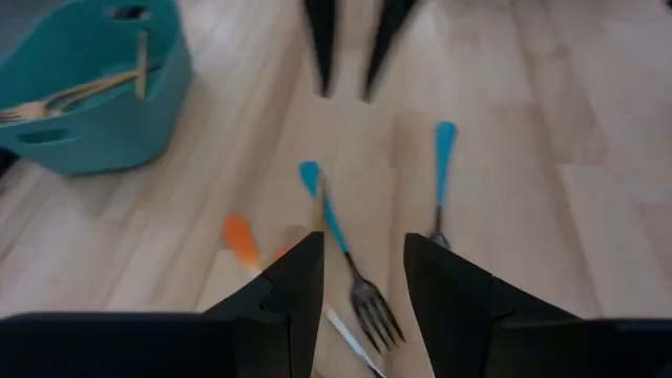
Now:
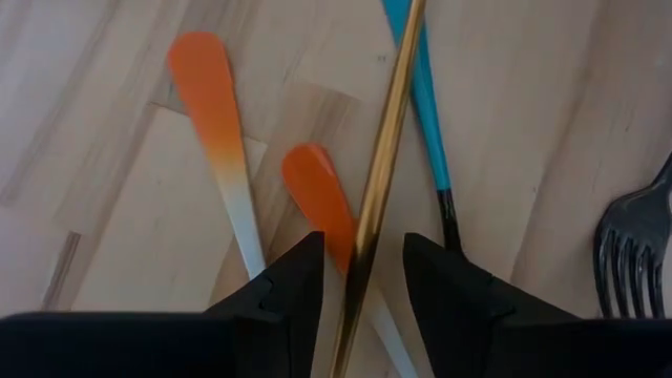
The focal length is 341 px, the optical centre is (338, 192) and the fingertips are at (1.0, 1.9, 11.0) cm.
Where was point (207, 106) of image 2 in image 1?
[240, 243]
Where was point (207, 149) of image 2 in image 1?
[240, 259]
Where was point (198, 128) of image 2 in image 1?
[236, 252]
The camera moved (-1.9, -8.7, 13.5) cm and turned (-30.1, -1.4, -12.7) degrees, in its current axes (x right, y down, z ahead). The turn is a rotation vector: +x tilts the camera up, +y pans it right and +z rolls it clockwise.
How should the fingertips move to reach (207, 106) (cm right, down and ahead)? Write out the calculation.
Same point in image 1: (240, 243)
Lens distortion: small
Corrected for the turn = (240, 243) rotated by (30.1, 1.4, 12.7) degrees = (253, 34)
Shift in y = 34 - 106 = -72 px
Pixels from centre = 34 - 192 = -158 px
Depth = (focal length · move down - pixels from centre · move ahead) / shift = (341 · (-8.7) - (-158) · 13.5) / (-72) = (-2966.7 - (-2133)) / (-72) = -833.7 / (-72) = 11.6 cm
Right of the camera = (x - centre x) · depth / focal length = (207 - 338) · 11.6 / 341 = -4.5 cm
Down from the camera = (y - centre y) · depth / focal length = (106 - 192) · 11.6 / 341 = -2.9 cm
Offset = (right, down, depth) - fingertips = (-4.5, -2.9, 11.6) - (1.0, 1.9, 11.0) = (-5.5, -4.8, 0.6) cm
Between the fingers? no
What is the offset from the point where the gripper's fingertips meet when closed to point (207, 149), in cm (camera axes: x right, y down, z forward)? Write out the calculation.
Same point in image 1: (240, 259)
Lens distortion: small
Corrected for the turn = (240, 259) rotated by (30.1, 1.4, 12.7) degrees = (252, 52)
Shift in y = 52 - 149 = -97 px
Pixels from centre = 52 - 192 = -140 px
Depth = (focal length · move down - pixels from centre · move ahead) / shift = (341 · (-8.7) - (-140) · 13.5) / (-97) = (-2966.7 - (-1890)) / (-97) = -1076.7 / (-97) = 11.1 cm
Right of the camera = (x - centre x) · depth / focal length = (207 - 338) · 11.1 / 341 = -4.3 cm
Down from the camera = (y - centre y) · depth / focal length = (149 - 192) · 11.1 / 341 = -1.4 cm
Offset = (right, down, depth) - fingertips = (-4.3, -1.4, 11.1) - (1.0, 1.9, 11.0) = (-5.3, -3.3, 0.1) cm
Between the fingers? no
